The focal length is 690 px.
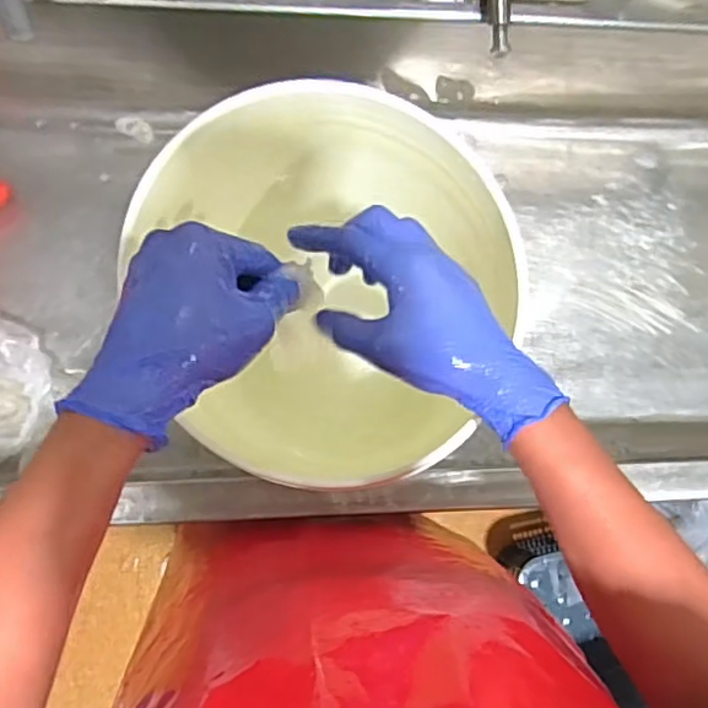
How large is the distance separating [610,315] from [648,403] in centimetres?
12.0

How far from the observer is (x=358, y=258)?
0.461 metres

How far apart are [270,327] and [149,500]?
306mm

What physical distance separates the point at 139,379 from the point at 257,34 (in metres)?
0.660

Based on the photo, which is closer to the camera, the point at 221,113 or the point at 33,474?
the point at 33,474

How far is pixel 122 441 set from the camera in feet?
1.227

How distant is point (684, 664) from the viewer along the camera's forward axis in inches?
14.04

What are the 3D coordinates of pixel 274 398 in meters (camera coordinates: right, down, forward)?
(-0.084, 0.064, 0.829)

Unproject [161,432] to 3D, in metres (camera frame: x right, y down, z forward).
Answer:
(-0.099, 0.049, 0.388)

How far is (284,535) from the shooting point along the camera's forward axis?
621 millimetres

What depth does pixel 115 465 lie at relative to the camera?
0.377 meters

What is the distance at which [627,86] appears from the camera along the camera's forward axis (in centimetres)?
88.2

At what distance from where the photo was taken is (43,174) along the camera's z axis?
87.7cm

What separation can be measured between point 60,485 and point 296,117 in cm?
34.2

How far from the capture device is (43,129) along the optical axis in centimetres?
91.8

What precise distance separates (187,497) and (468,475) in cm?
26.3

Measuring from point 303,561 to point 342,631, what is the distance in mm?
172

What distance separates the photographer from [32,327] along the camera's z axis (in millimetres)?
868

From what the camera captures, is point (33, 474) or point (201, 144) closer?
point (33, 474)

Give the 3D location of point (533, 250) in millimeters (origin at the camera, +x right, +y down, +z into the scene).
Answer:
(232, -117, 881)
